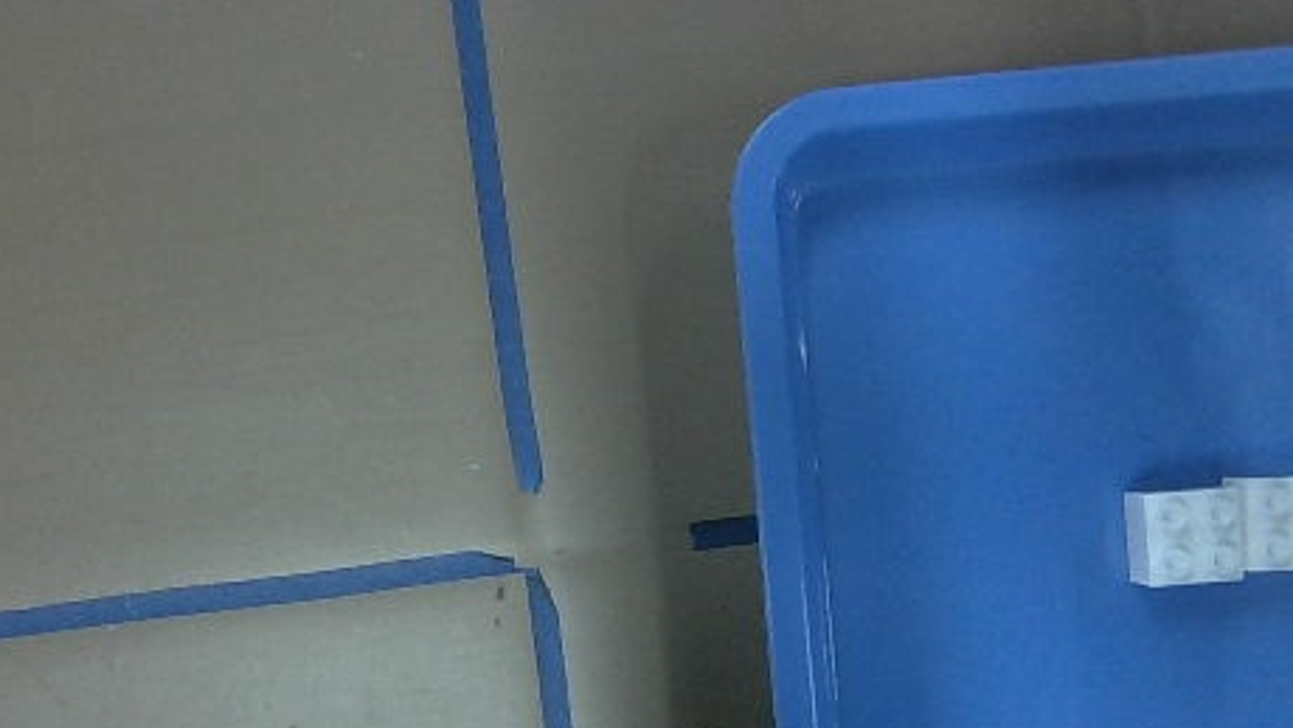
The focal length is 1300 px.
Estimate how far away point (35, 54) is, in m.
0.469
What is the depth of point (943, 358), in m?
0.463
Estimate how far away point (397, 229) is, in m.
0.468
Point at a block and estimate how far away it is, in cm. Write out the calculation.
Pixel: (1187, 543)
Edge pixels: (1181, 490), (1187, 582)
Span in the image = sqrt((1187 - 1181)^2 + (582 - 490)^2) = 92 px
Real span: about 3.2 cm
Depth = focal length * real span / span in the image = 1300 * 3.2 / 92 = 45.2 cm
